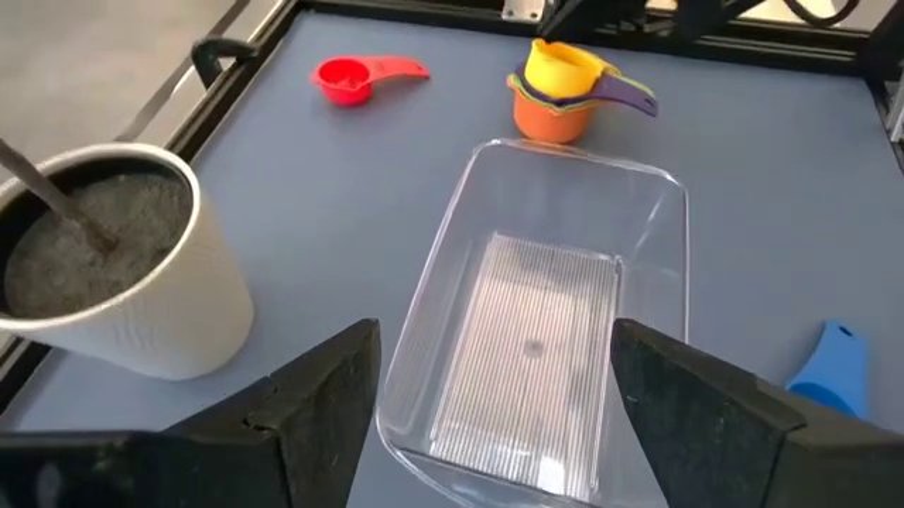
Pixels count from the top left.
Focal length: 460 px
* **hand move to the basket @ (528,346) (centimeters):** 4.5 right, then 12.9 down, then 21.4 forward
